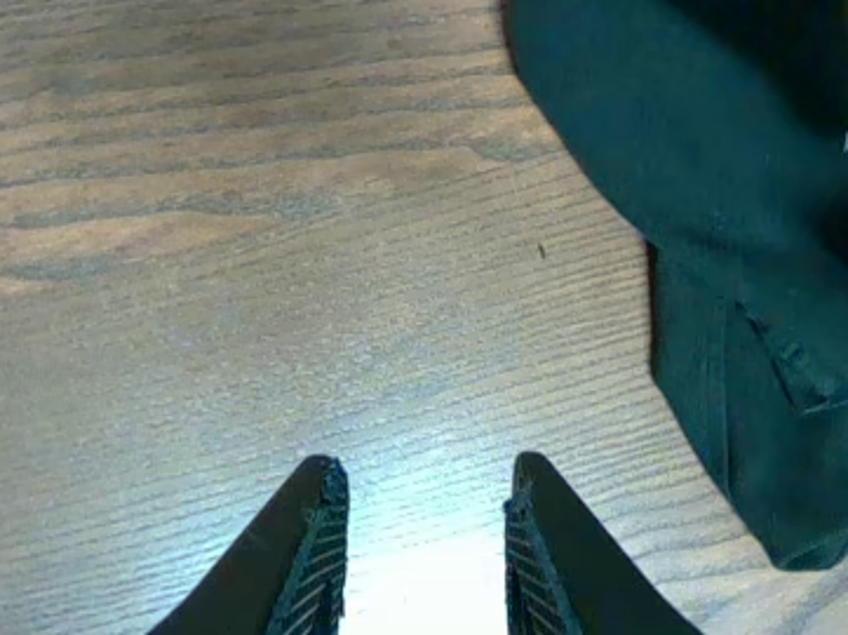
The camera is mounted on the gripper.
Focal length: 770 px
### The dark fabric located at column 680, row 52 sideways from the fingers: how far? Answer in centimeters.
right by 10.3

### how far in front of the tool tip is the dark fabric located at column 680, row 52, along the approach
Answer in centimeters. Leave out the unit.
22.1

